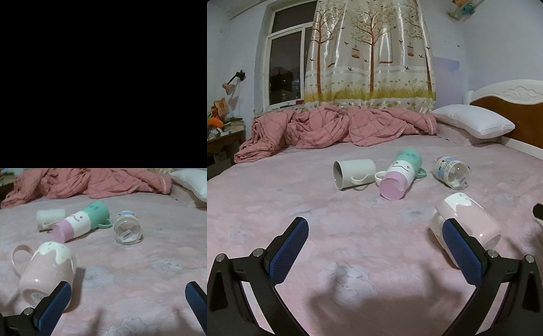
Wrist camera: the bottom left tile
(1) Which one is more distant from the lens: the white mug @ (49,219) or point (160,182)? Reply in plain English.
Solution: I'd go with point (160,182).
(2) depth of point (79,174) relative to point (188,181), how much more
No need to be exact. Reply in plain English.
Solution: Depth difference is 320 millimeters.
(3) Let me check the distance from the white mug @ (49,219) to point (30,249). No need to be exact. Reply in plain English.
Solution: Approximately 278 millimeters.
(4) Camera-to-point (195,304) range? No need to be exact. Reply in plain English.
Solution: I'd estimate 80 millimeters.
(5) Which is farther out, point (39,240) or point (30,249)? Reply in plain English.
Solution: point (39,240)
